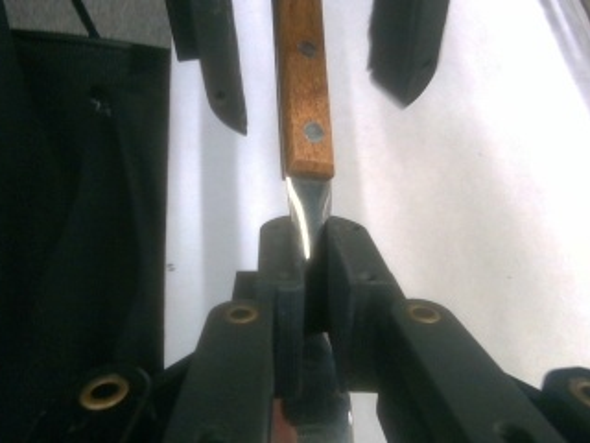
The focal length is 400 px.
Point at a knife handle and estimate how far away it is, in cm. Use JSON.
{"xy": [303, 85], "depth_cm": 8.8}
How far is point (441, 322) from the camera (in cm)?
6.5
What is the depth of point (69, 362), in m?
0.148
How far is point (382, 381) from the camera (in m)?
0.071
